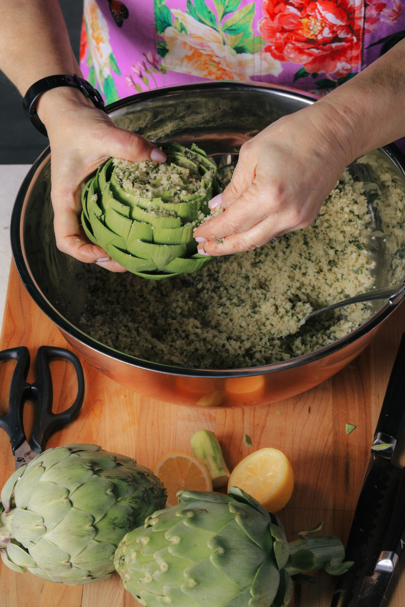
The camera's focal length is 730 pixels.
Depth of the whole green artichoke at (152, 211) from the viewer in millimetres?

547

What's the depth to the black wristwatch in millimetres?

593

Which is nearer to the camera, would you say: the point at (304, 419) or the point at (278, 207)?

point at (278, 207)

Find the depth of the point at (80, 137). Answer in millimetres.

566

